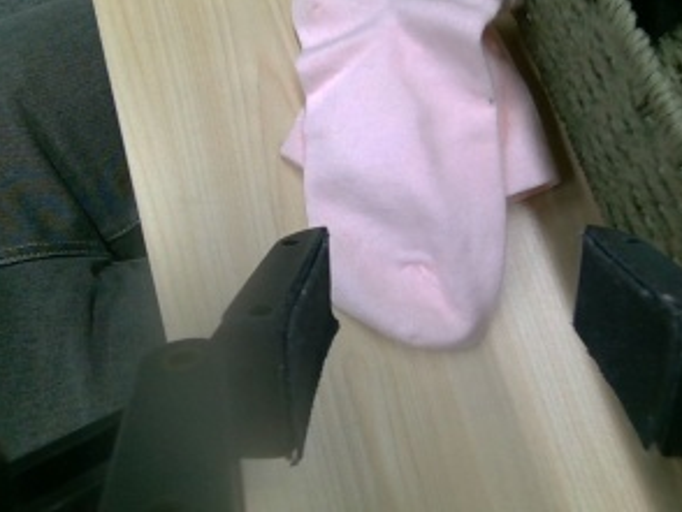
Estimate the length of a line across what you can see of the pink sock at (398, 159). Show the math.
True size ≈ 10.2 cm
Endpoints: (304, 188), (537, 117)
Apparent size = √((537 − 304)² + (188 − 117)²) = 244 px
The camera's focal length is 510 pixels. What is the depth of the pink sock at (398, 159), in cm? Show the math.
Depth = focal length × true size / apparent size = 510 × 10.2 / 244 = 21.3 cm
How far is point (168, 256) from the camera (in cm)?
21.7
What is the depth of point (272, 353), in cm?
6.8
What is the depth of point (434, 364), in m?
0.199
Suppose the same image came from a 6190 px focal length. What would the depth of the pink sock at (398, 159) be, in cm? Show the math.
Depth = focal length × true size / apparent size = 6190 × 10.2 / 244 = 258.8 cm
